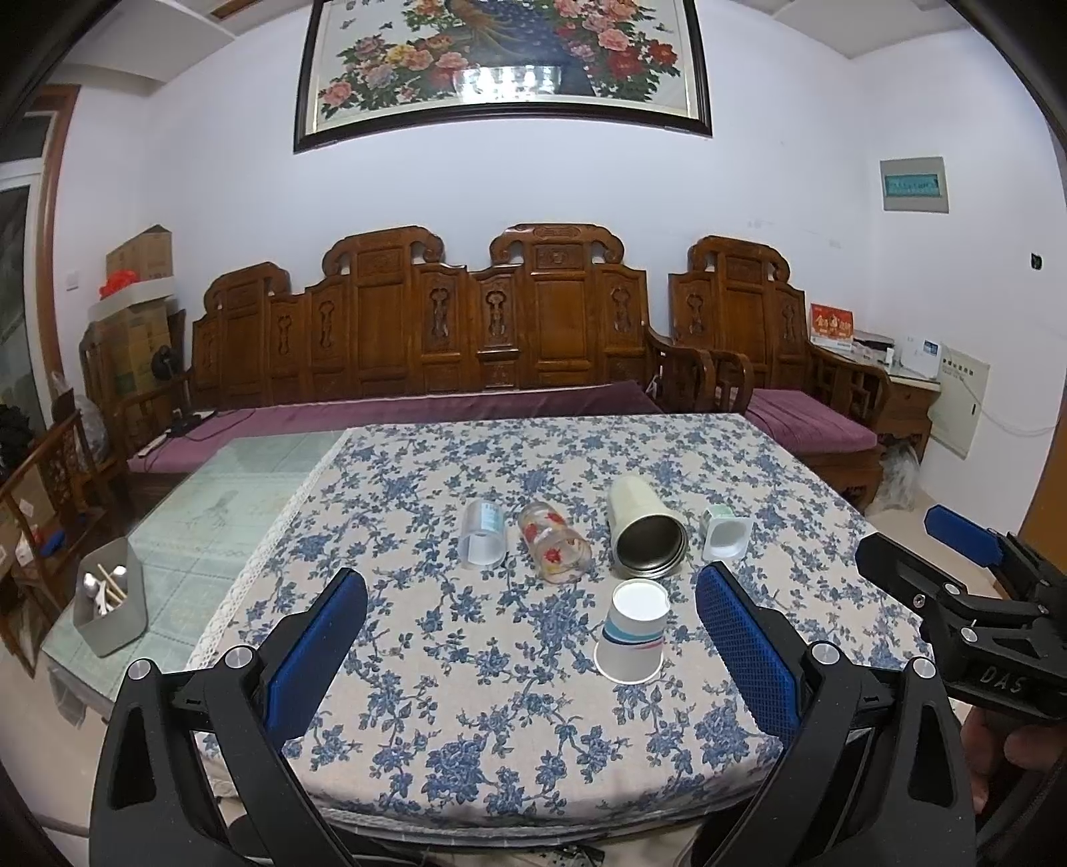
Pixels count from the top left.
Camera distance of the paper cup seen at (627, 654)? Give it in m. 0.322
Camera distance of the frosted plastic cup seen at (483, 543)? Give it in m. 0.491
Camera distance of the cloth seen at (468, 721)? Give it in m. 0.301
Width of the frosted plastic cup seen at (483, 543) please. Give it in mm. 54
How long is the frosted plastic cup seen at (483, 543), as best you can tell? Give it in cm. 9.1
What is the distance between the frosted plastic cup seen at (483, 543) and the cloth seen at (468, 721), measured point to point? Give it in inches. 8.9
